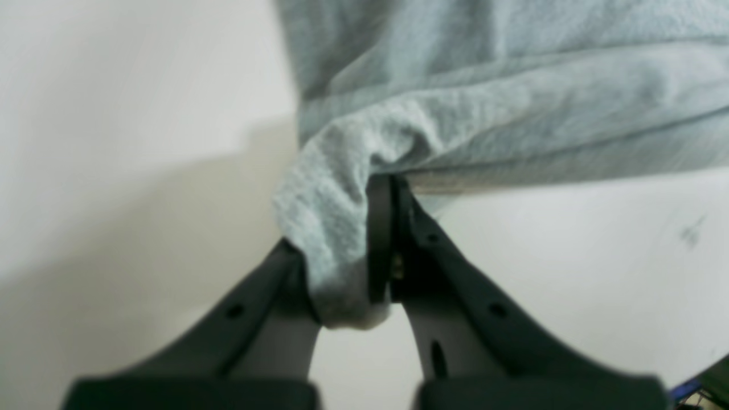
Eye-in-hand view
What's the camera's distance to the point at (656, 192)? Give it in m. 0.169 m
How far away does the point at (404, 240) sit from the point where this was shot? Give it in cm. 10.0 cm
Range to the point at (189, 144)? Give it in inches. 6.5 in
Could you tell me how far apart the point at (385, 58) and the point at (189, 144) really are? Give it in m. 0.112 m
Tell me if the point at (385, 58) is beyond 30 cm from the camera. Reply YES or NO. NO
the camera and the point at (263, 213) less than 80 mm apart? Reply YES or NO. NO
